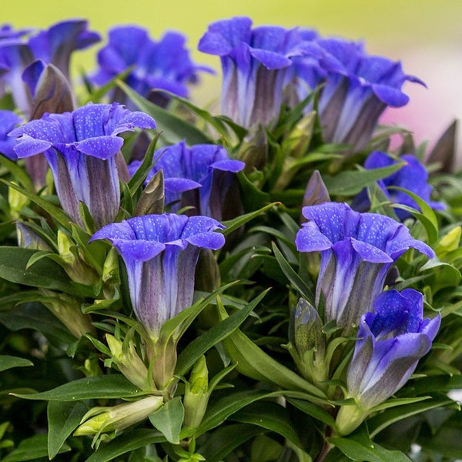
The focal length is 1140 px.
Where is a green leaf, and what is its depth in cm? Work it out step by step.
Pixel: (88, 390)
Edge pixels: (15, 396), (135, 386)
Size in the image = √((135 − 15)² + (396 − 386)²) = 120 px
Real size ≈ 4.1 cm
Depth = focal length × real size / size in the image = 1140 × 4.1 / 120 = 39.0 cm
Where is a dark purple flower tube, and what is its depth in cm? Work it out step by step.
Pixel: (82, 154)
Edge pixels: (70, 112), (102, 225)
Size in the image = √((102 − 70)² + (225 − 112)²) = 117 px
Real size ≈ 4.0 cm
Depth = focal length × real size / size in the image = 1140 × 4.0 / 117 = 39.0 cm
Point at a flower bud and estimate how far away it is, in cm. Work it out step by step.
Pixel: (117, 416)
Edge pixels: (74, 432), (162, 402)
Size in the image = √((162 − 74)² + (432 − 402)²) = 93 px
Real size ≈ 3.1 cm
Depth = focal length × real size / size in the image = 1140 × 3.1 / 93 = 38.0 cm
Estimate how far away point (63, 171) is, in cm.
39.3
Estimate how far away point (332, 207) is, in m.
0.394
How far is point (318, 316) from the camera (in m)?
0.386
